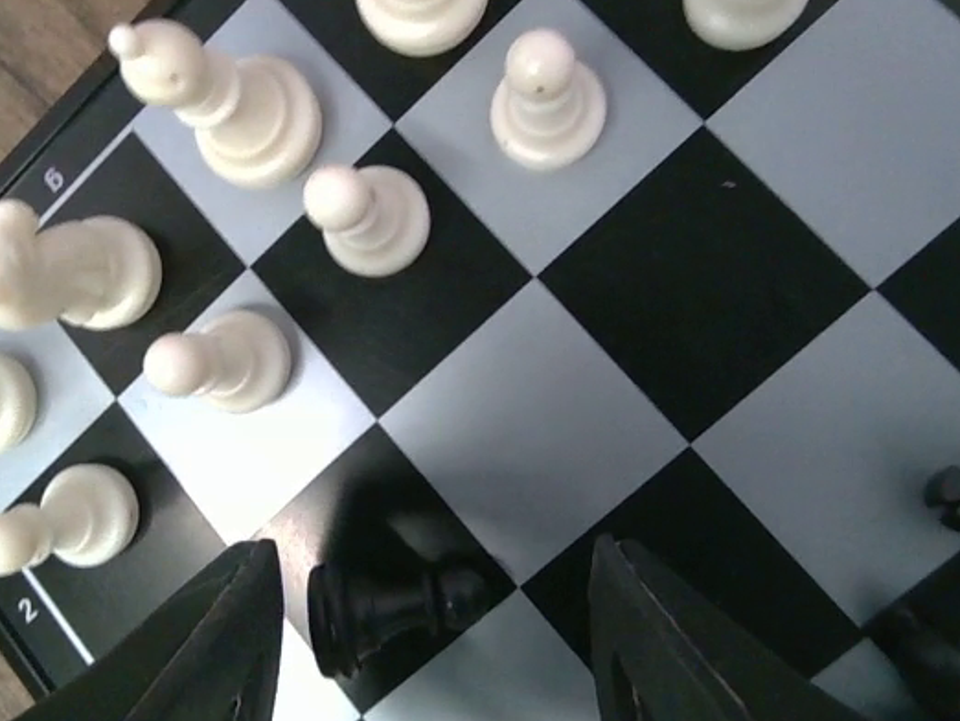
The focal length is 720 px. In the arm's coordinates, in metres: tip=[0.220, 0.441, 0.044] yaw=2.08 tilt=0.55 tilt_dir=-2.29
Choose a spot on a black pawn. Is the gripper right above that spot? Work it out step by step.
Black pawn: at (355, 611)
Spot straight below the gripper: (442, 573)
Gap right in the image: about -0.010 m
Gap up in the image: about -0.004 m
Image right, in the arm's axes = (cos(yaw), sin(yaw)) = (cos(2.08), sin(2.08)) = (-0.487, 0.873)
Image up, in the arm's axes = (-sin(yaw), cos(yaw)) = (-0.873, -0.487)
Move = gap right * image right + gap up * image up = -0.010 * (-0.487, 0.873) + (-0.004) * (-0.873, -0.487) = (0.008, -0.007) m
Goal = tip + move = (0.220, 0.441) + (0.008, -0.007) = (0.228, 0.434) m
Length of the move = sqrt(0.008^2 + (-0.007)^2) = 0.011 m
Lined up (within 0.02 m)? 0.011 < 0.02, so yes
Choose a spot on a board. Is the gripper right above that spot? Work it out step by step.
Board: at (710, 343)
Spot straight below the gripper: (442, 573)
Gap right in the image: about 0.036 m
Gap up in the image: about 0.032 m
Image right, in the arm's axes = (cos(yaw), sin(yaw)) = (cos(2.08), sin(2.08)) = (-0.487, 0.873)
Image up, in the arm's axes = (-sin(yaw), cos(yaw)) = (-0.873, -0.487)
Move = gap right * image right + gap up * image up = 0.036 * (-0.487, 0.873) + 0.032 * (-0.873, -0.487) = (-0.045, 0.016) m
Goal = tip + move = (0.220, 0.441) + (-0.045, 0.016) = (0.175, 0.457) m
Length of the move = sqrt((-0.045)^2 + 0.016^2) = 0.048 m
Lined up (within 0.02 m)? 0.048 >= 0.02, so no
